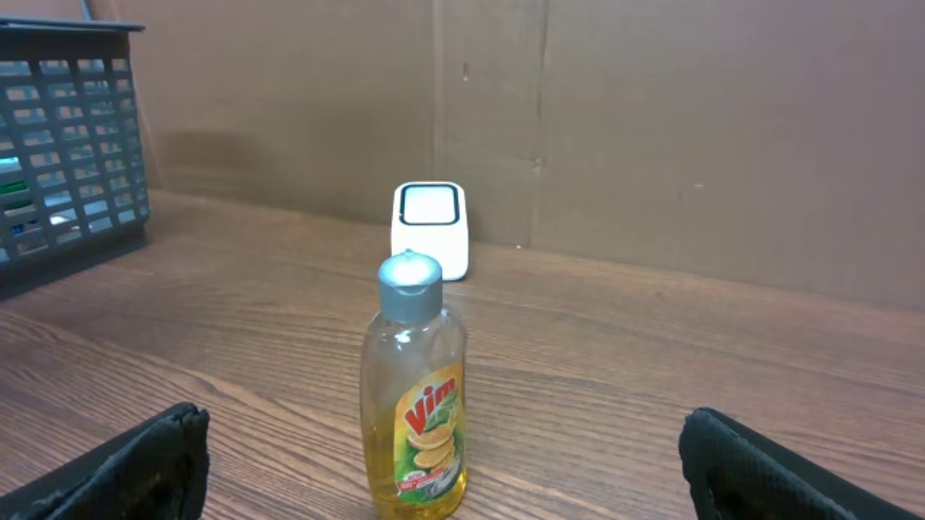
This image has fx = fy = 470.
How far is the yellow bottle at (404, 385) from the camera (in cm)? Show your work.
True size ≈ 5.3 cm
Edges: (360, 385), (463, 385)
Size in pixels = 463 - 360 = 103 px
Depth = focal length · true size / size in pixels = 470 · 5.3 / 103 = 24.2 cm
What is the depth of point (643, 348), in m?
0.439
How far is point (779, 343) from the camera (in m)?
0.447
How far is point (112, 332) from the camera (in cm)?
45.7
